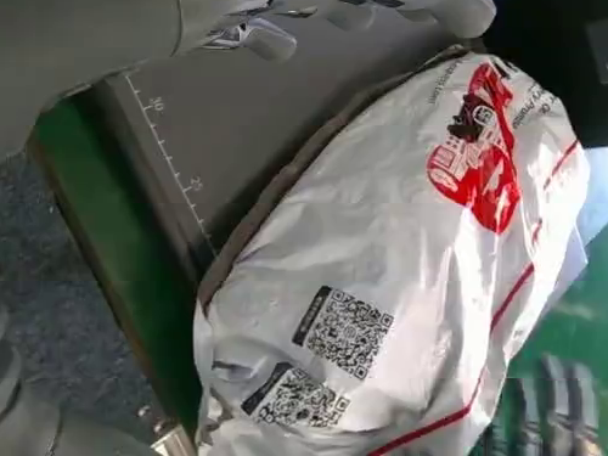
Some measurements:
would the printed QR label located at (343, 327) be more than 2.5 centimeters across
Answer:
yes
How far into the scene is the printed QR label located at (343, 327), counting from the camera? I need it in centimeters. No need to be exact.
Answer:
Somewhere near 25 centimeters.
